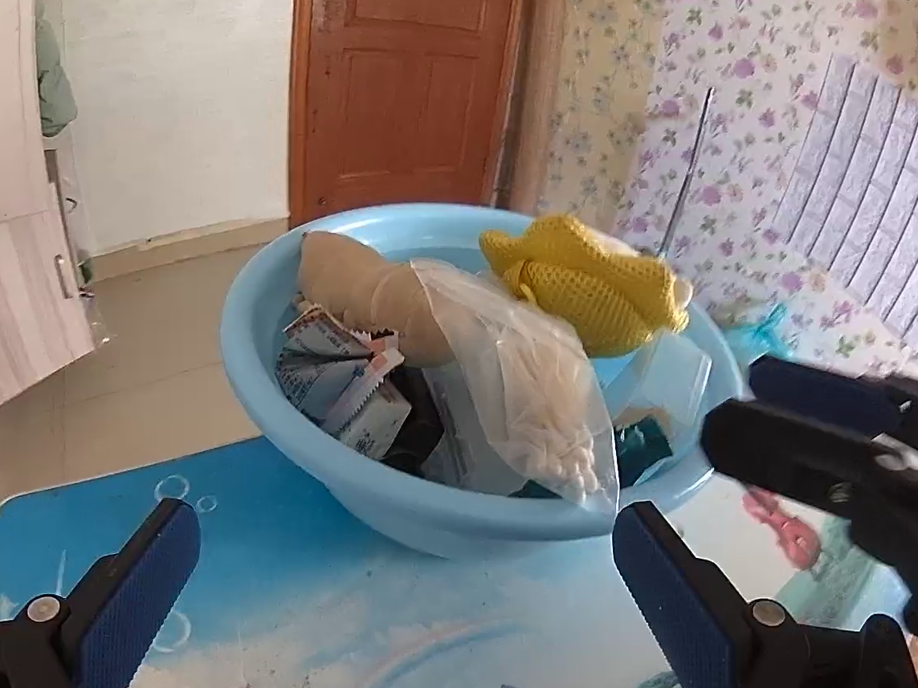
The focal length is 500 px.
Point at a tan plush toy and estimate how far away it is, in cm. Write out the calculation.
Location: (372, 292)
Opposite edges: (359, 329), (398, 263)
Apparent size = √((398 − 359)² + (329 − 263)²) = 77 px
True size ≈ 3.1 cm
Distance = focal length × true size ÷ apparent size = 500 × 3.1 ÷ 77 = 20.1 cm
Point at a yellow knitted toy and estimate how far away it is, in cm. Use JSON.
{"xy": [618, 296], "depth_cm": 20.3}
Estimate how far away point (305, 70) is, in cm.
132.9
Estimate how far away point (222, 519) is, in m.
0.23
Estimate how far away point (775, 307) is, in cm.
111.6
